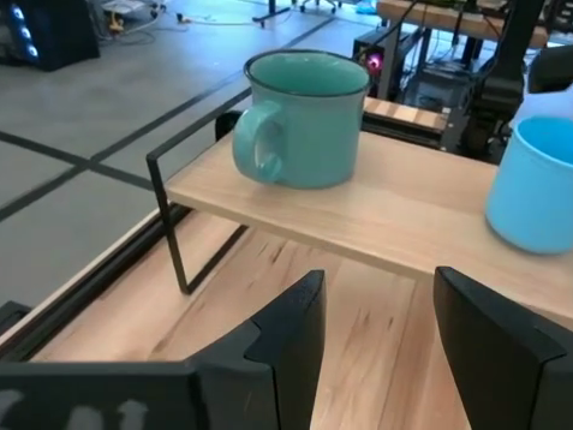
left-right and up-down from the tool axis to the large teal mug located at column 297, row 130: 4.9cm to the left, then 1.4cm up.
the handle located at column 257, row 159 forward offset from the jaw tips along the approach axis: 22.2cm.
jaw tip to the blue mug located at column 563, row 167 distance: 22.6cm.
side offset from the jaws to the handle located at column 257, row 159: 8.1cm to the left.
